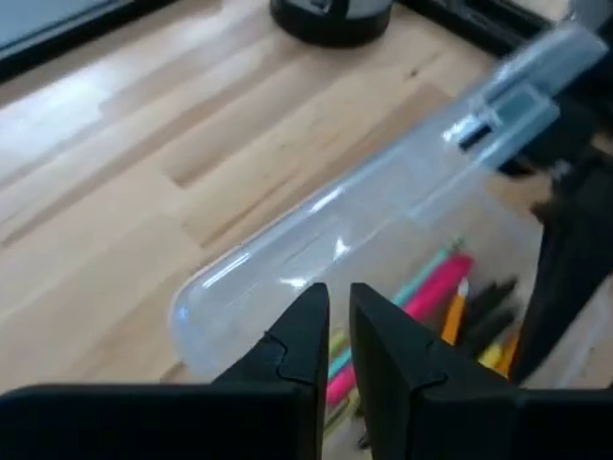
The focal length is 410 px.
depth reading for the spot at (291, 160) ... 33 centimetres
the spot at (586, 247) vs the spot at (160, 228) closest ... The spot at (586, 247)
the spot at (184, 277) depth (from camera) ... 27 centimetres
